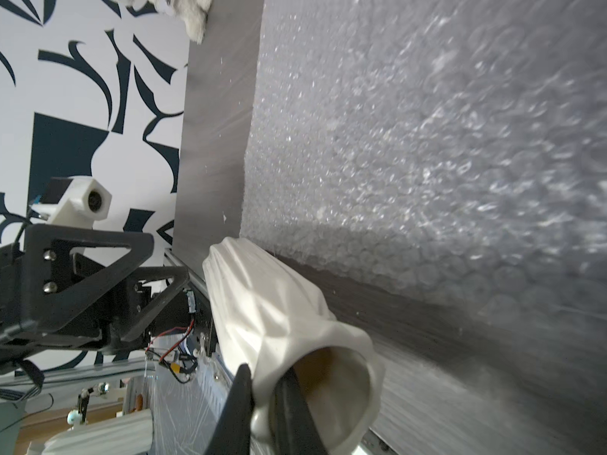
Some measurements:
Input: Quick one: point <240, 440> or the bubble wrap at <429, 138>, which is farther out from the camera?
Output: the bubble wrap at <429, 138>
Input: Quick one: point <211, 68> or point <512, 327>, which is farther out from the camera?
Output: point <211, 68>
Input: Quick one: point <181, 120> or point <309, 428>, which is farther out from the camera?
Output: point <181, 120>
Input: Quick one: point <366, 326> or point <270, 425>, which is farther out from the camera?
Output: point <366, 326>
